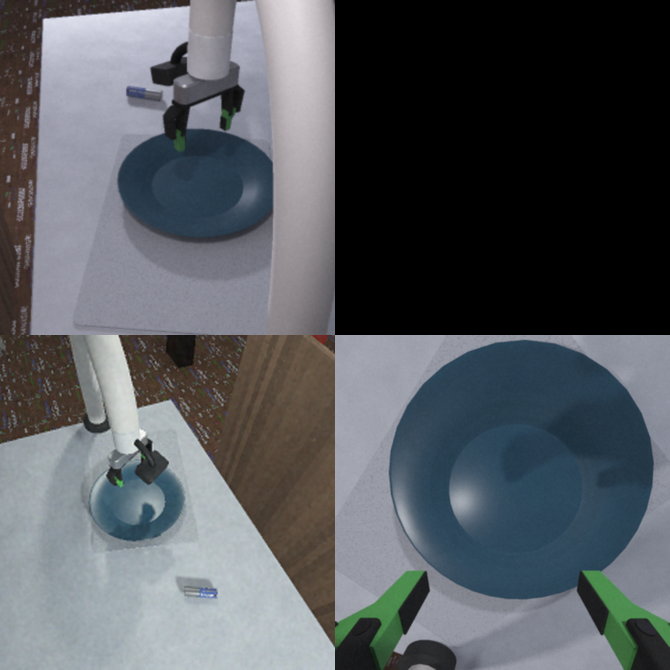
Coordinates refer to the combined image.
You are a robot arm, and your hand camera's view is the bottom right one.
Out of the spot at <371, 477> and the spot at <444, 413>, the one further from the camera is the spot at <371, 477>.
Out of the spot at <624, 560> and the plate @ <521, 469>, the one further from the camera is the spot at <624, 560>.
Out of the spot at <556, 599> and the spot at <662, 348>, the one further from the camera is the spot at <556, 599>.
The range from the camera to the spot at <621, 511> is 152 mm.
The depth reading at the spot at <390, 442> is 162 mm.
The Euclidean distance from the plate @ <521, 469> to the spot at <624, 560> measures 168 mm.
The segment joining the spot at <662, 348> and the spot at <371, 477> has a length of 297 mm.
